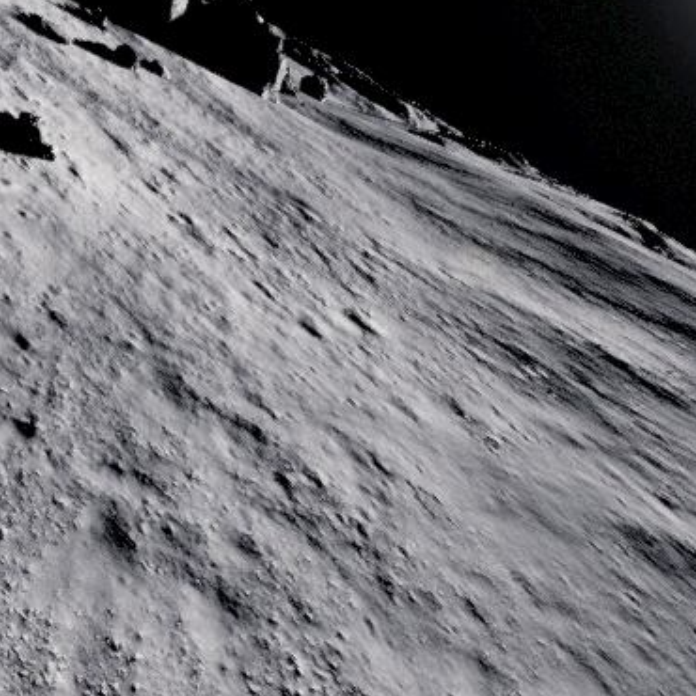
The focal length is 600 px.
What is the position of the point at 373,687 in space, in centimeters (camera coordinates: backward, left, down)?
(-799, -35, 460)

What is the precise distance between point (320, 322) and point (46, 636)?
508 inches

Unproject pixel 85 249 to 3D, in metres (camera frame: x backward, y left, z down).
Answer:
(-14.52, 6.23, -2.34)

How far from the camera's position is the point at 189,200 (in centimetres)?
2219

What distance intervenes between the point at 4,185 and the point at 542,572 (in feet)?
50.4

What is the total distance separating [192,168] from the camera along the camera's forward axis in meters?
26.4

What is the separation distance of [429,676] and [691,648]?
725cm

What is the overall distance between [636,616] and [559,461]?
5.91 metres

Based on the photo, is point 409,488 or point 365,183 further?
point 365,183

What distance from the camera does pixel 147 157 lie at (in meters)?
24.0

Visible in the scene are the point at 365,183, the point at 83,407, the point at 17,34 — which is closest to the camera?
the point at 83,407

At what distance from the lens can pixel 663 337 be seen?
143ft

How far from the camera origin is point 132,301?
13.6 meters

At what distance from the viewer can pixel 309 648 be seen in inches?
317

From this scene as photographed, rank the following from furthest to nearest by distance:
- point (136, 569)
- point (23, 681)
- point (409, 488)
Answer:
1. point (409, 488)
2. point (136, 569)
3. point (23, 681)

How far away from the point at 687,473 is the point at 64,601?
21.9 meters

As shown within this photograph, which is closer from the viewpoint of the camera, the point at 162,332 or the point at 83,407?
the point at 83,407

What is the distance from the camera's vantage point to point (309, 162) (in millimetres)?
44792

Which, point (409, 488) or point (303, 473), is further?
point (409, 488)

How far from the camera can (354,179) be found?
48041 millimetres

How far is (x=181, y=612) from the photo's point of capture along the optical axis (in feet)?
24.9

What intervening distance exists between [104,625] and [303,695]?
2.58 meters

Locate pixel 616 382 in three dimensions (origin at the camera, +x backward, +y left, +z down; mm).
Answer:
(-28982, -13044, 1709)
